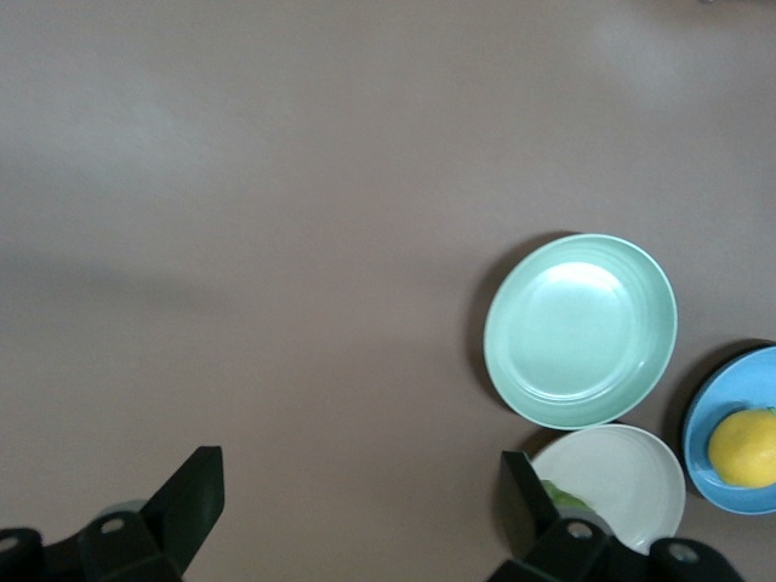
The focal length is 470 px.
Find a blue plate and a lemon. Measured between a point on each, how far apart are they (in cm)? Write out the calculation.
Blue plate: at (742, 384), depth ≈ 50.5 cm
Lemon: at (742, 445), depth ≈ 47.1 cm
Difference in the image plane ≈ 6.1 cm
Depth difference = 50.5 - 47.1 = 3.4 cm
Straight-line distance = sqrt(difference in the image plane^2 + depth difference^2) = sqrt(6.1^2 + 3.4^2) = 7.0 cm
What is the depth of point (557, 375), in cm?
48.0
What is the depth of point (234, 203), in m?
0.421
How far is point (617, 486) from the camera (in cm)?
51.9
